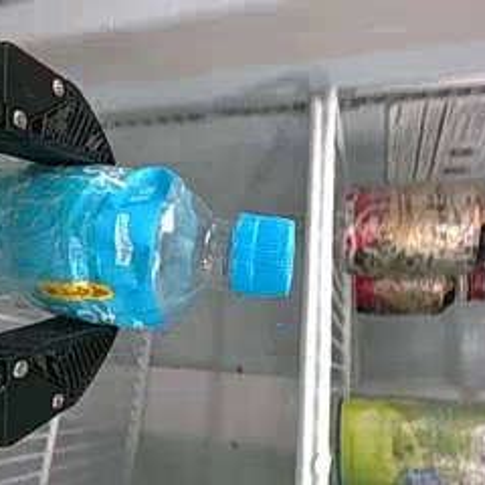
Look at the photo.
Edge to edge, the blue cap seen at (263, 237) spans 2.4cm.
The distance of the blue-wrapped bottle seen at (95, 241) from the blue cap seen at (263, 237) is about 6.1cm.
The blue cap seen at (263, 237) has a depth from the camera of 17.1cm.
